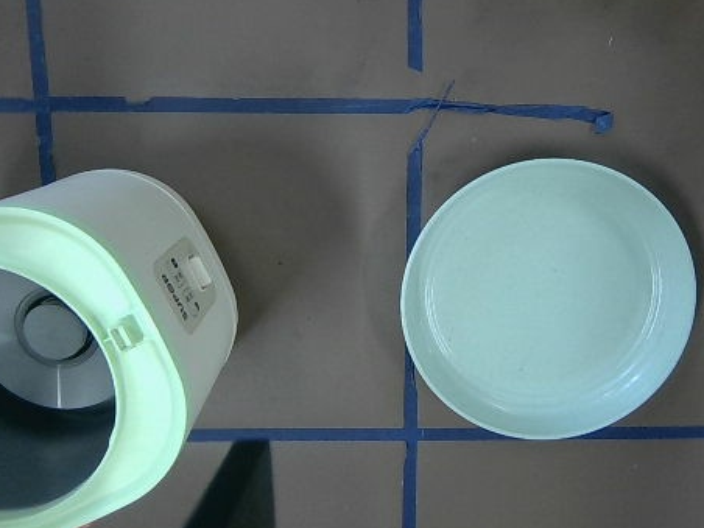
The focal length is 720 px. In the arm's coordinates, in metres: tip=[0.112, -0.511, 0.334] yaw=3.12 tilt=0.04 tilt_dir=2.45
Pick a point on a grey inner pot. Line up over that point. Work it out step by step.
Grey inner pot: pixel (22, 391)
Where the gripper would land: (437, 211)
Offset right in the image ~ -0.263 m
Offset up in the image ~ -0.102 m
Image right, in the arm's axes = (cos(yaw), sin(yaw)) = (cos(3.12), sin(3.12)) = (-1.000, 0.022)
Image up, in the arm's axes = (-sin(yaw), cos(yaw)) = (-0.022, -1.000)
Move = offset right * image right + offset up * image up = -0.263 * (-1.000, 0.022) + (-0.102) * (-0.022, -1.000) = (0.265, 0.096) m
Goal = tip + move = (0.112, -0.511) + (0.265, 0.096) = (0.377, -0.415) m
Distance to move = sqrt(0.265**2 + 0.096**2) = 0.282 m
Lined up already (within 0.02 m)? 0.282 >= 0.02, so no
